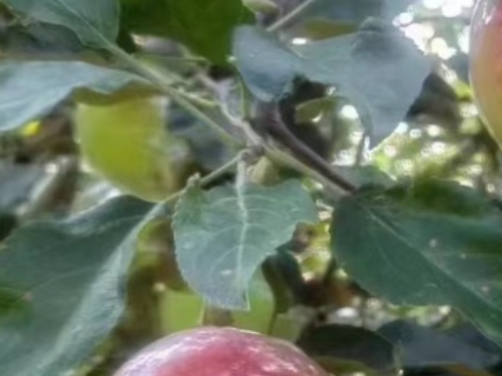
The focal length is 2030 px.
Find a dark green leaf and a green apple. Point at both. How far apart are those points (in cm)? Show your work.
Dark green leaf: at (458, 268), depth ≈ 61.3 cm
Green apple: at (129, 144), depth ≈ 79.8 cm
Gap across the image ≈ 14.8 cm
Depth gap = 79.8 − 61.3 = 18.5 cm
Distance = √(gap across the image² + depth gap²) = √(14.8² + 18.5²) = 23.7 cm
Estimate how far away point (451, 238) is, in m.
0.619
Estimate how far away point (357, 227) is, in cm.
62.3
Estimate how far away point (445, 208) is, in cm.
62.5
